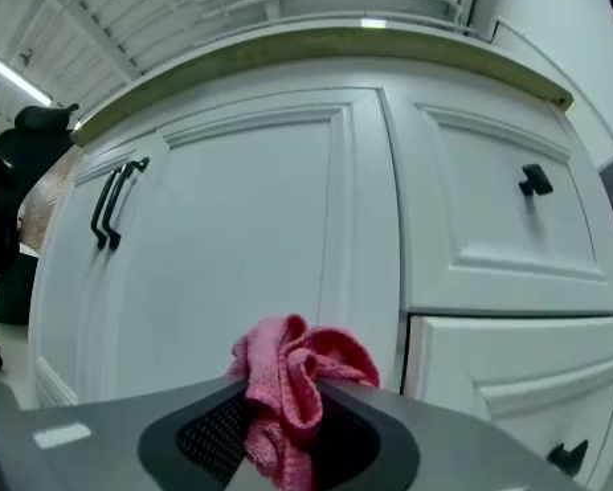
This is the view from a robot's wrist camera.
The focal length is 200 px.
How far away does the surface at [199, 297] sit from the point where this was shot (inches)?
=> 5.4
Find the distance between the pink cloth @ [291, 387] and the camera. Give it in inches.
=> 3.2
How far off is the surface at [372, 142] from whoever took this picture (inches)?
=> 6.5
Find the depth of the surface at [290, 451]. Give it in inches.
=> 2.6
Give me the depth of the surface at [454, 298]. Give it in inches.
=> 4.6
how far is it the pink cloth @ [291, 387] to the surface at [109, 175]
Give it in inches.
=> 15.2
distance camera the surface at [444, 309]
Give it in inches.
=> 4.5
